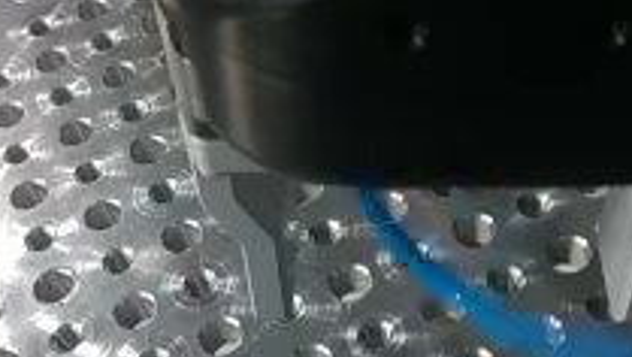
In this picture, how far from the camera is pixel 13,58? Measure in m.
0.250 metres

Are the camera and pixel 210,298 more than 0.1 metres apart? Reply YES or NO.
YES

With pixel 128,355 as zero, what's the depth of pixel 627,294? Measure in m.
-0.028 metres

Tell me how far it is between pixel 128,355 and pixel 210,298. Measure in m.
0.020 metres

